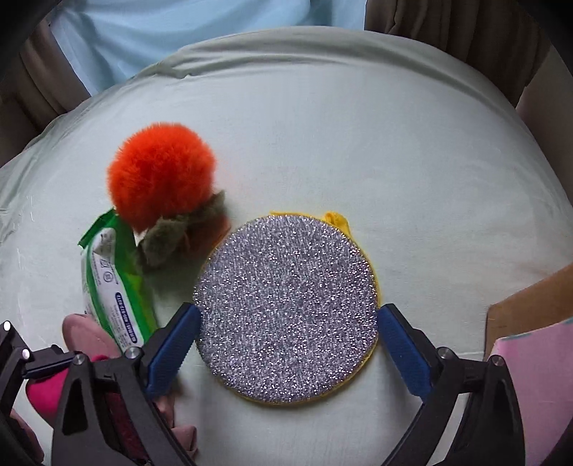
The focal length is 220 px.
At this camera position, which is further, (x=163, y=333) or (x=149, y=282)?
(x=149, y=282)

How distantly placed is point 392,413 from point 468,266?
0.337ft

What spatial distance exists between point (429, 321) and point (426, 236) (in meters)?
0.054

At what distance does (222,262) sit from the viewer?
11.7 centimetres

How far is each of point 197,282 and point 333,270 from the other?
74mm

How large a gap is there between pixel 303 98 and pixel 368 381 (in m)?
0.247

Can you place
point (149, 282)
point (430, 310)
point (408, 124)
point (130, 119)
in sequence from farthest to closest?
point (130, 119) → point (408, 124) → point (149, 282) → point (430, 310)

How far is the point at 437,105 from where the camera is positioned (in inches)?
7.27

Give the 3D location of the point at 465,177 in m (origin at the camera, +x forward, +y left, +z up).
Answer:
(0.137, -0.156, 0.058)

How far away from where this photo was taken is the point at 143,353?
2.42 inches

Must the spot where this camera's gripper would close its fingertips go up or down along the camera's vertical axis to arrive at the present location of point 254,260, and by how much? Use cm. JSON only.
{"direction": "up", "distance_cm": 2.8}

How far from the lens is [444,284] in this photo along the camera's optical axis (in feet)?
0.349

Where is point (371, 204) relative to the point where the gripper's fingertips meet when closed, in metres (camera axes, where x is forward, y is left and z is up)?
(0.004, -0.054, 0.062)

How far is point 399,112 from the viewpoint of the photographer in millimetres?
177

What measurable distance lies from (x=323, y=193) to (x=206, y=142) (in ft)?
0.387

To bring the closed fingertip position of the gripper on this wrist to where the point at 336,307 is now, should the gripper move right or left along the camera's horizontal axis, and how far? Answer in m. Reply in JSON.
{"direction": "right", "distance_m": 0.024}

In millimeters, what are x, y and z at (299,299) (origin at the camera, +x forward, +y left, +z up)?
(106, -7, -27)

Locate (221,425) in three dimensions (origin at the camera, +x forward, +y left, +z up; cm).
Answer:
(8.5, 3.5, -9.8)

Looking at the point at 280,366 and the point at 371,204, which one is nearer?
the point at 280,366

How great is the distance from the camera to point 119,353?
86mm

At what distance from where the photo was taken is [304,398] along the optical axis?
0.085 meters

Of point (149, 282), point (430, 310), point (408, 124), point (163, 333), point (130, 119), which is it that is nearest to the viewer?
point (163, 333)

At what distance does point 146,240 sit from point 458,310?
0.610 feet

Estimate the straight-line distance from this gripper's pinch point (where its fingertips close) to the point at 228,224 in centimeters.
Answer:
6.2

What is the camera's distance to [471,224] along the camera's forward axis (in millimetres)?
119

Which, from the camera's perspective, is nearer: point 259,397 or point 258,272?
point 259,397

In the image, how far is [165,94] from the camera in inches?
9.80
